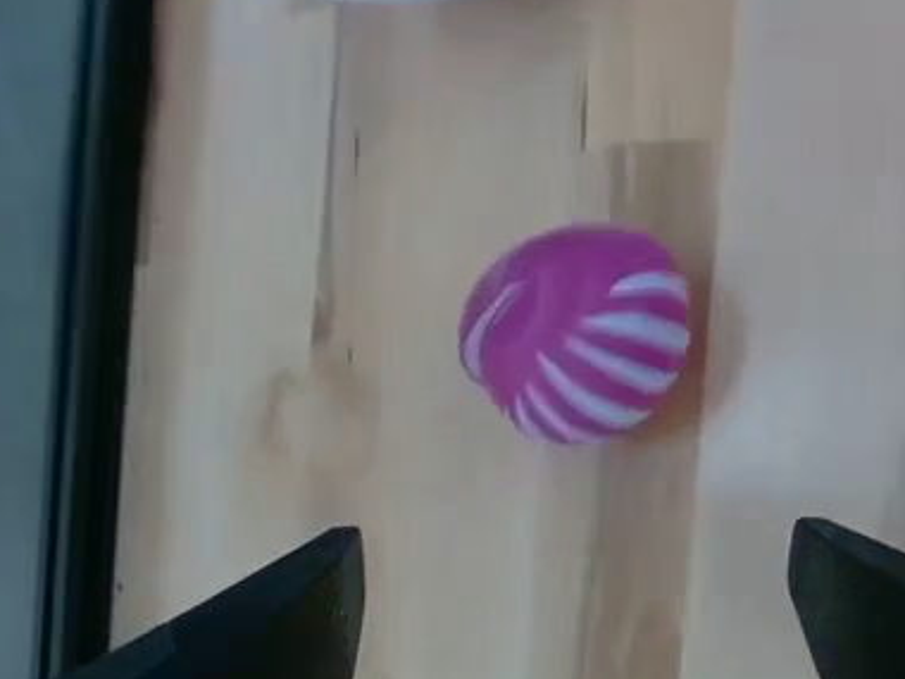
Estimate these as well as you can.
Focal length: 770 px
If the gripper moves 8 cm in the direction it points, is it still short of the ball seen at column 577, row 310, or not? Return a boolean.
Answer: false
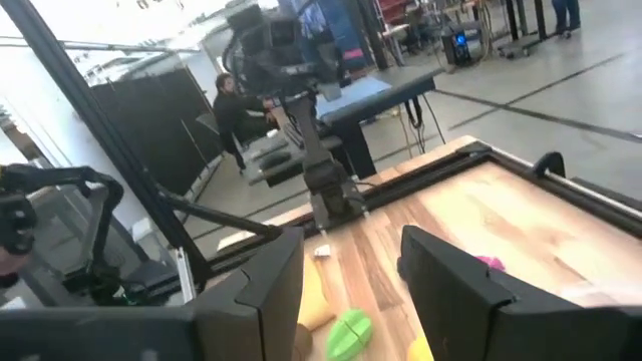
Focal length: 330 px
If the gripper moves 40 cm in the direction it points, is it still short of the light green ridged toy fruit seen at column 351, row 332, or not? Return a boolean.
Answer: false
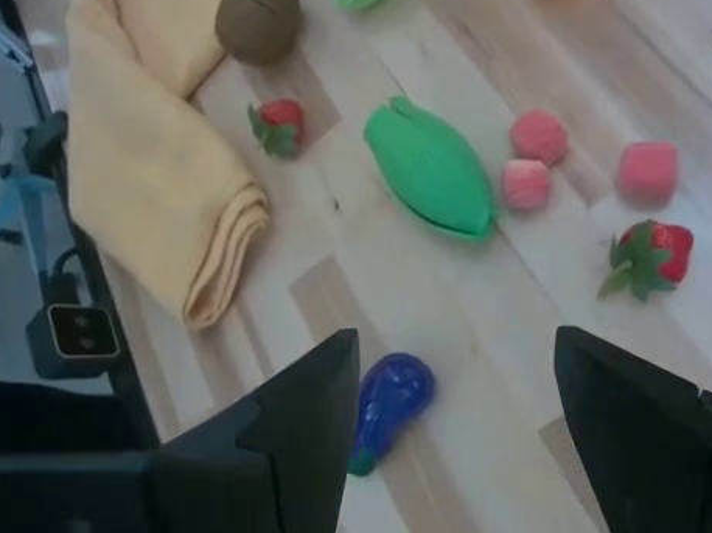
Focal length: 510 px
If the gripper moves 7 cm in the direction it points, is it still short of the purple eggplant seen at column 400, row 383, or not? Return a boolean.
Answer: true
